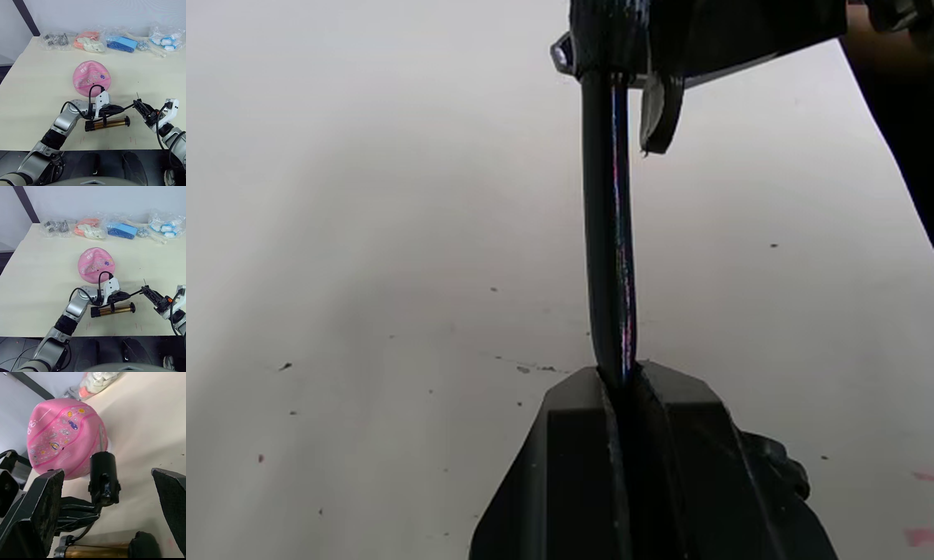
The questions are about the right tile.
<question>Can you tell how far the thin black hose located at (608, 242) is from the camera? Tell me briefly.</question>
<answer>Maybe 9.4 cm.</answer>
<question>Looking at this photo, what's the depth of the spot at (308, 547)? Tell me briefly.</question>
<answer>Depth: 15.0 cm.</answer>
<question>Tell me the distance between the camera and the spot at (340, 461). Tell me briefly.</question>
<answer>16.8 cm.</answer>
